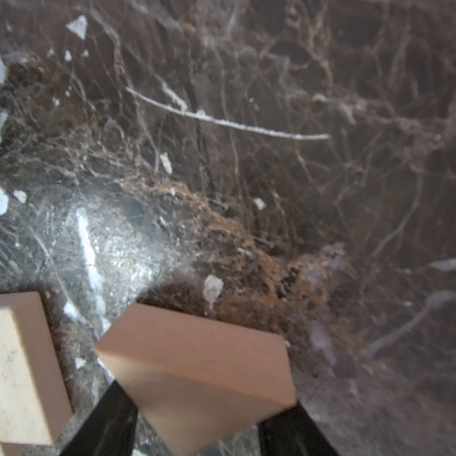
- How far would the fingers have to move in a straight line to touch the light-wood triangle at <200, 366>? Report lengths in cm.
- 2.7 cm
